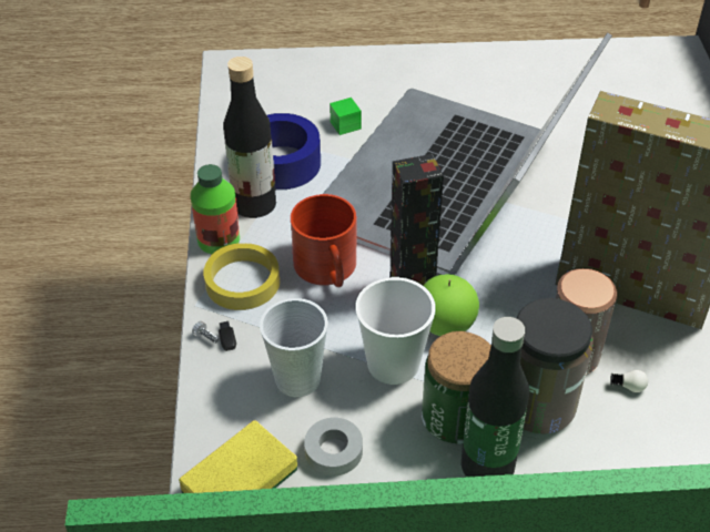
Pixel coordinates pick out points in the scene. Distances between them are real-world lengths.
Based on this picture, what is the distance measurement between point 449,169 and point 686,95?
0.420m

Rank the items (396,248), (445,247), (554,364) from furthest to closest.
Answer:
(445,247) > (396,248) > (554,364)

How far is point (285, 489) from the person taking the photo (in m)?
0.746

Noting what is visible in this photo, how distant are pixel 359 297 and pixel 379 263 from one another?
0.607 feet

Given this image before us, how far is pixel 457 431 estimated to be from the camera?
45.32 inches

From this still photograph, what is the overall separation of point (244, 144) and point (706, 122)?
1.827 feet

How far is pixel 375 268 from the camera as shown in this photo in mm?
1361

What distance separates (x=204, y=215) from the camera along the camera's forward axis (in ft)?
4.366

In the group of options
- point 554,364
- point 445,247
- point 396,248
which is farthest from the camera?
point 445,247

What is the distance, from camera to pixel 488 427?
1057mm

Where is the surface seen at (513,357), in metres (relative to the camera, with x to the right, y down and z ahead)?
(0.150, 0.087, 0.999)

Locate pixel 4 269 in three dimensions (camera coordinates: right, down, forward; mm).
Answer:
(-749, 8, 2281)

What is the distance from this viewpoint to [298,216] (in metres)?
1.340

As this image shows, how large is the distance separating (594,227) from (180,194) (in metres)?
1.385

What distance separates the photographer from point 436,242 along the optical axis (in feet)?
4.131

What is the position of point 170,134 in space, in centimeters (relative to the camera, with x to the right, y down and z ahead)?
(-45.1, -32.1, 259.2)

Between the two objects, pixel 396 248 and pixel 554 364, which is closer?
pixel 554 364

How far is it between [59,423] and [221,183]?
88.3 centimetres

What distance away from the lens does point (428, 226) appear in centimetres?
123.6

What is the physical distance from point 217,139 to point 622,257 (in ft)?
2.031

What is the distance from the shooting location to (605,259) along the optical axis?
1.273 m

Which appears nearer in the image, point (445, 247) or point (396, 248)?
point (396, 248)
